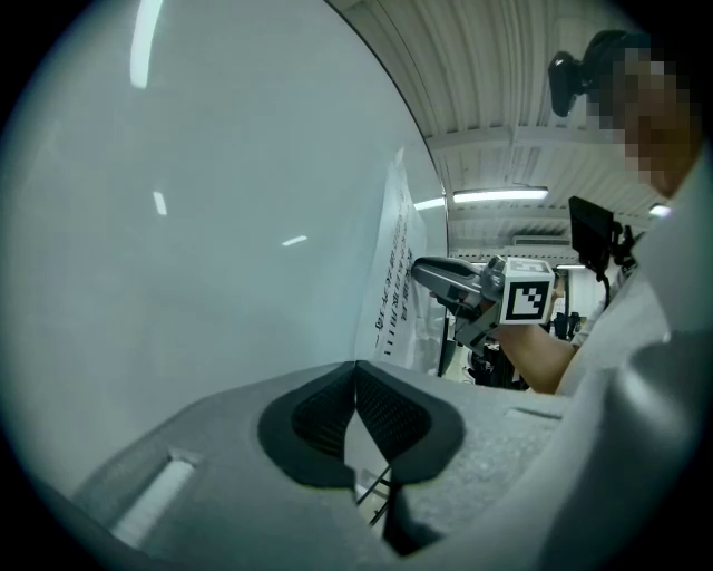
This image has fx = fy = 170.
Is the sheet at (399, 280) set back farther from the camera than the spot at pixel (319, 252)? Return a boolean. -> true
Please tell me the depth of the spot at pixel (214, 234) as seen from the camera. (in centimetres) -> 6.0
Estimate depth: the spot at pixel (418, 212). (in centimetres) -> 29.4
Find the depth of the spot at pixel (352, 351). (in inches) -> 5.7
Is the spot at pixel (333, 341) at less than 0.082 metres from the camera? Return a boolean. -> false
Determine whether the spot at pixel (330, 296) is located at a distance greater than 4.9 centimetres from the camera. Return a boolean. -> true
